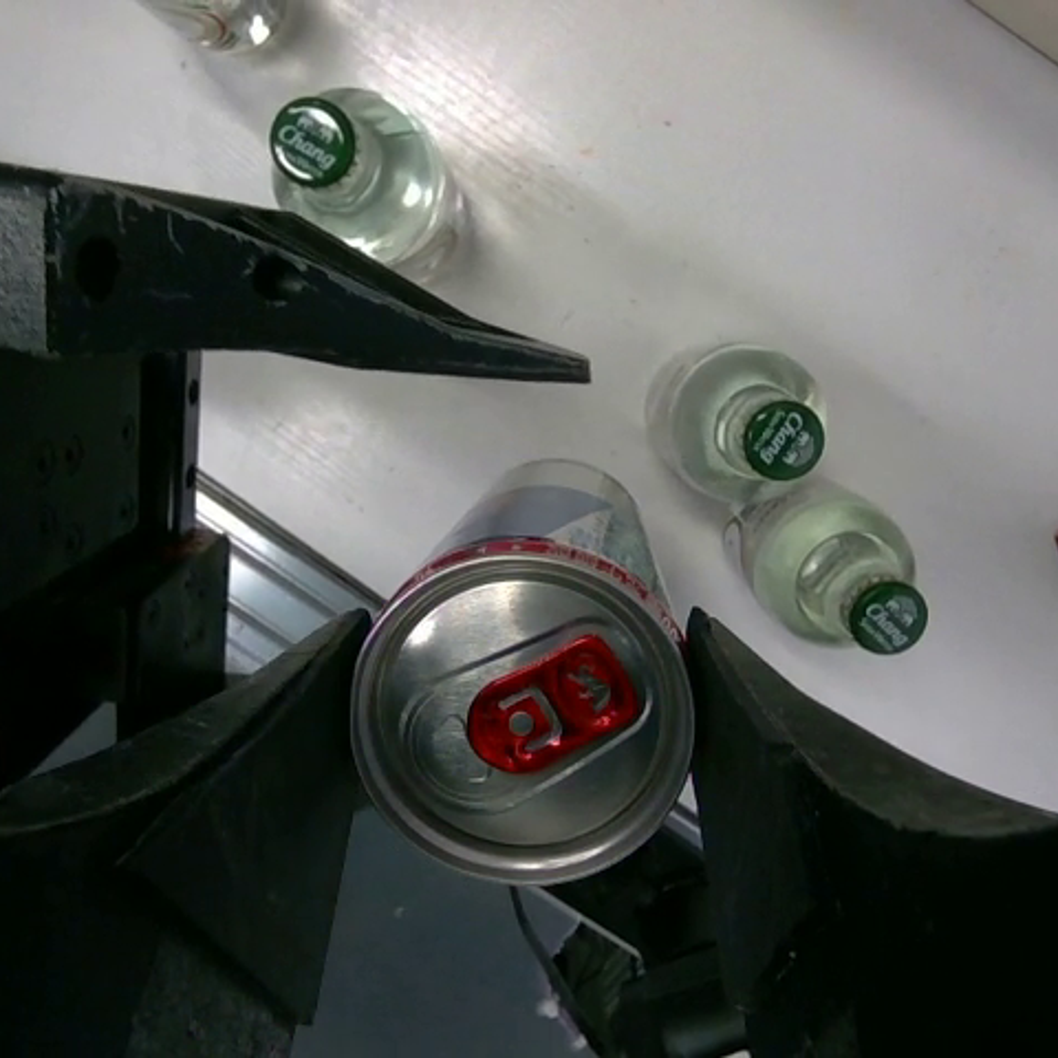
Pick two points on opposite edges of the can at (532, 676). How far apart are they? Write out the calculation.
Real size ≈ 5.0 cm
Edge pixels: (415, 575), (675, 801)
Size in the image = √((675 - 415)² + (801 - 575)²) = 344 px
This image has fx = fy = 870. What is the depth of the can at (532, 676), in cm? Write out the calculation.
Depth = focal length × real size / size in the image = 870 × 5.0 / 344 = 12.6 cm
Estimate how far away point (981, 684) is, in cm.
48.2
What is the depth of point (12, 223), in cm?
10.2
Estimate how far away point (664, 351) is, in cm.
44.5
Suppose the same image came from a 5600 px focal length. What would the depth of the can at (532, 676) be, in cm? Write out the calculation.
Depth = focal length × real size / size in the image = 5600 × 5.0 / 344 = 81.4 cm
